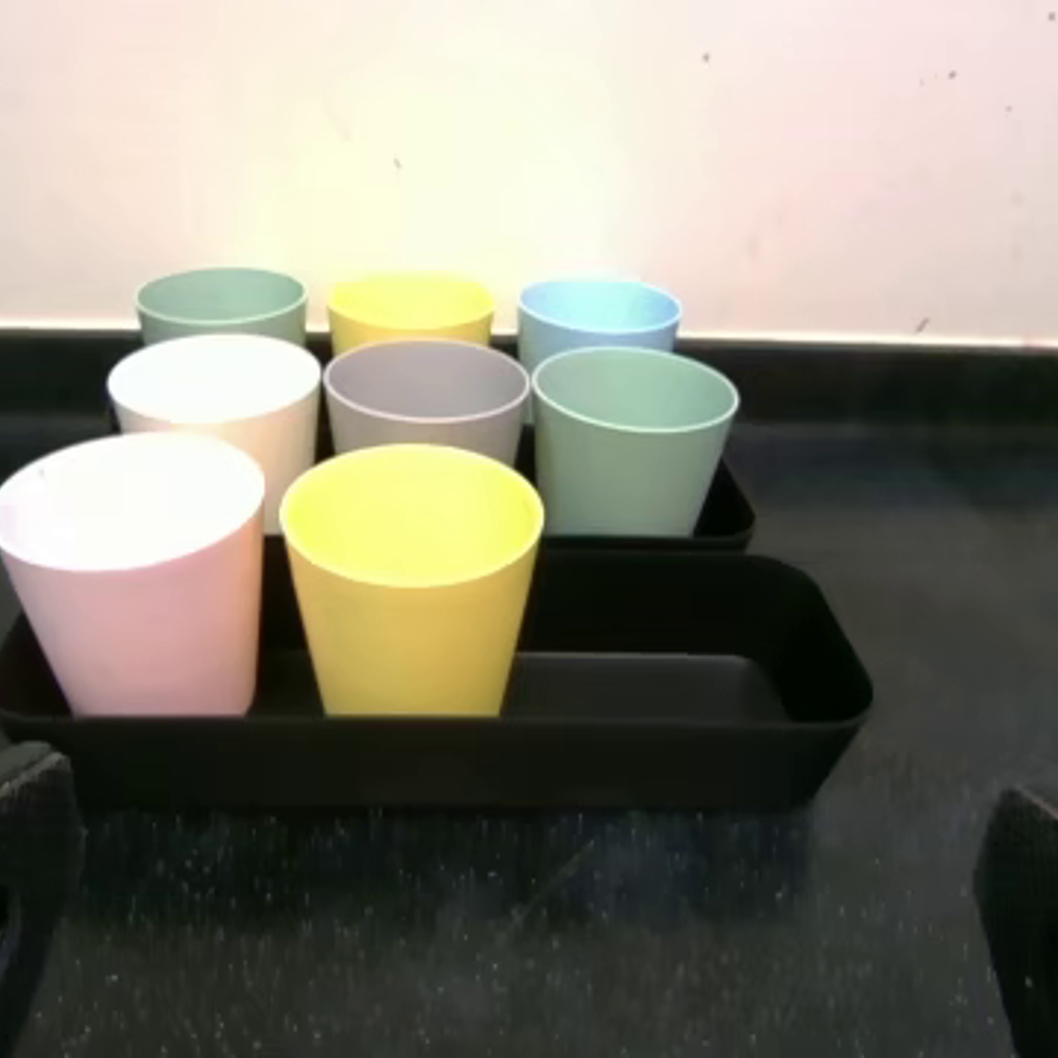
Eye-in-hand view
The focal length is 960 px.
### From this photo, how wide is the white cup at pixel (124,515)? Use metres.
The estimated width of the white cup at pixel (124,515) is 0.067 metres.

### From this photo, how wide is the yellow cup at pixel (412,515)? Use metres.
The estimated width of the yellow cup at pixel (412,515) is 0.062 metres.

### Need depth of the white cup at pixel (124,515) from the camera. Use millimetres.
Seen from the camera, the white cup at pixel (124,515) lies at a depth of 302 millimetres.

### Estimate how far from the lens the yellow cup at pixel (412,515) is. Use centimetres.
The estimated depth of the yellow cup at pixel (412,515) from the camera is 30.5 centimetres.

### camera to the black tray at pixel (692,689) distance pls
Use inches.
The distance from the camera to the black tray at pixel (692,689) is 13.6 inches.

